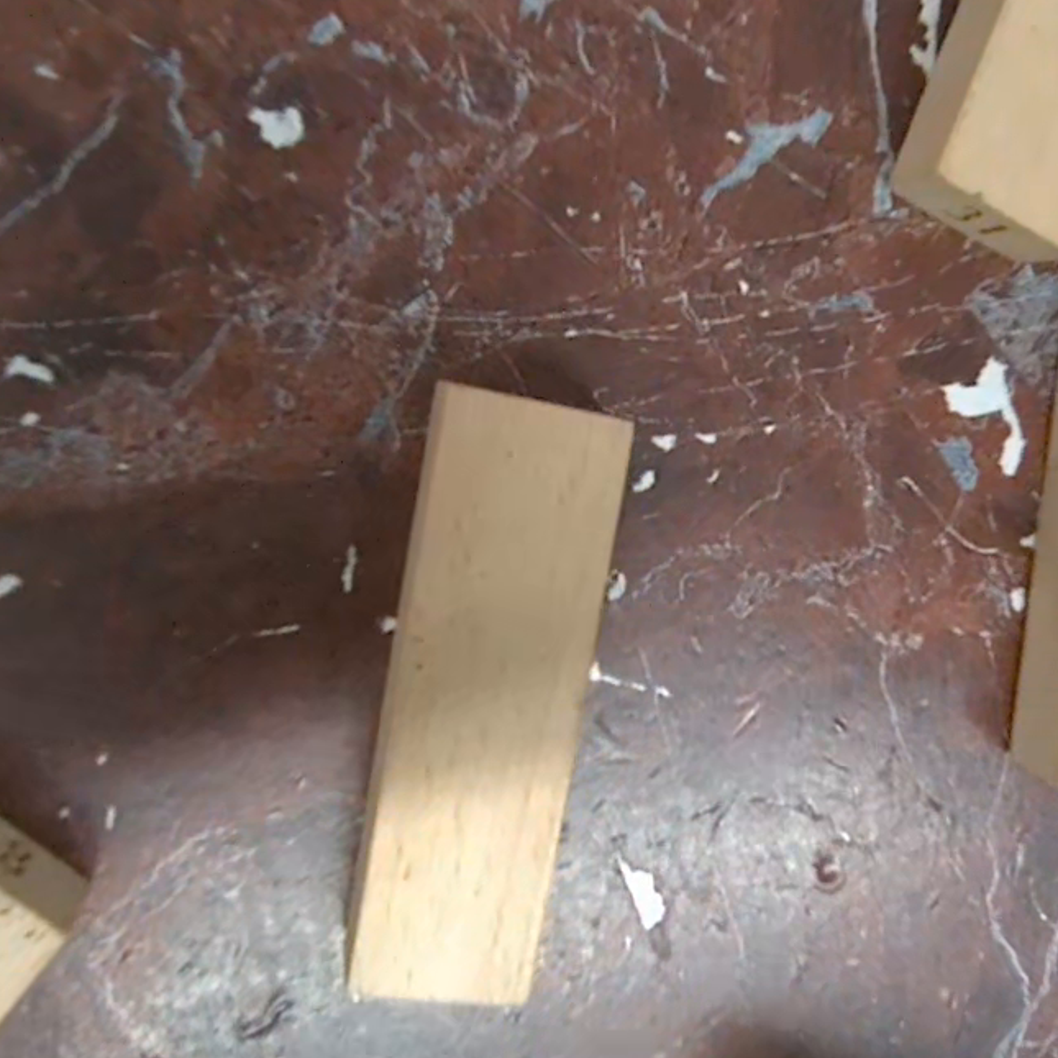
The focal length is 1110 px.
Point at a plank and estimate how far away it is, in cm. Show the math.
Location: (489, 691)
Opposite edges: (432, 1000), (536, 401)
Apparent size = √((536 − 432)² + (1000 − 401)²) = 608 px
Actual size ≈ 7.6 cm
Distance = focal length × actual size ÷ apparent size = 1110 × 7.6 ÷ 608 = 13.9 cm
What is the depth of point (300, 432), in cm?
14.7
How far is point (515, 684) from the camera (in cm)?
14.5
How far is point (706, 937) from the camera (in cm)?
17.2
